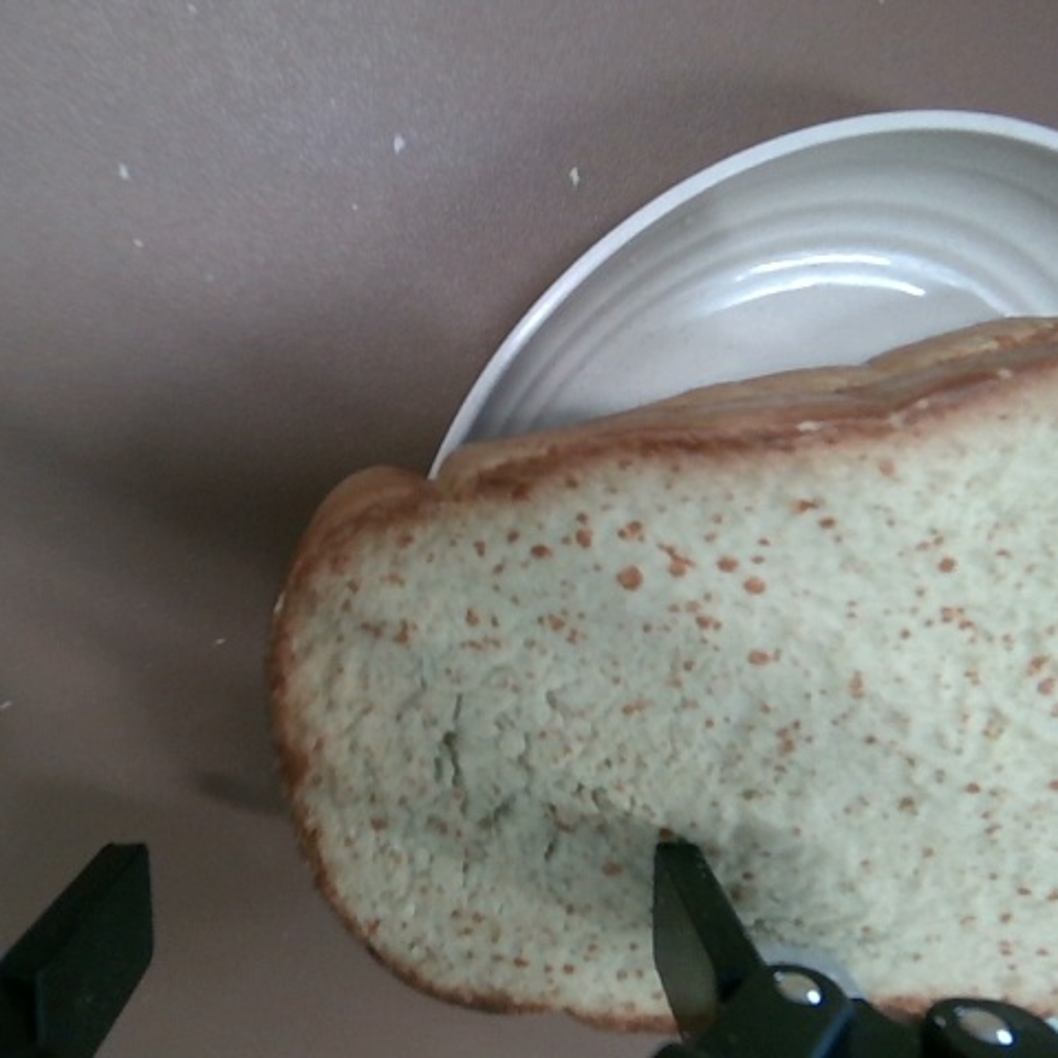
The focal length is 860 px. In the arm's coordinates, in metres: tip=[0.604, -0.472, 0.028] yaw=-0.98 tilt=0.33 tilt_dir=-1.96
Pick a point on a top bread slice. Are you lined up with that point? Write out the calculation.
Top bread slice: pixel (814, 622)
Where the gripper would land: (403, 861)
Offset right in the picture ≈ 0.063 m
Offset up in the picture ≈ 0.056 m
Picture right, in the arm's axes = (cos(yaw), sin(yaw)) = (cos(-0.98), sin(-0.98)) = (0.557, -0.830)
Picture up, in the arm's axes = (-sin(yaw), cos(yaw)) = (0.830, 0.557)
Move = offset right × picture right + offset up × picture up = 0.063 × (0.557, -0.830) + 0.056 × (0.830, 0.557) = (0.082, -0.021) m
Goal = tip + move = (0.604, -0.472) + (0.082, -0.021) = (0.686, -0.493) m
Length of the move = √(0.082² + (-0.021)²) = 0.085 m
Lined up (within 0.02 m)? 0.085 ≥ 0.02, so no
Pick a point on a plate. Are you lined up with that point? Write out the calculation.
Plate: pixel (849, 241)
Where the gripper would land: (403, 861)
Offset right in the picture ≈ 0.101 m
Offset up in the picture ≈ 0.111 m
Picture right, in the arm's axes = (cos(yaw), sin(yaw)) = (cos(-0.98), sin(-0.98)) = (0.557, -0.830)
Picture up, in the arm's axes = (-sin(yaw), cos(yaw)) = (0.830, 0.557)
Move = offset right × picture right + offset up × picture up = 0.101 × (0.557, -0.830) + 0.111 × (0.830, 0.557) = (0.148, -0.022) m
Goal = tip + move = (0.604, -0.472) + (0.148, -0.022) = (0.752, -0.494) m
Length of the move = √(0.148² + (-0.022)²) = 0.150 m
Lined up (within 0.02 m)? 0.150 ≥ 0.02, so no
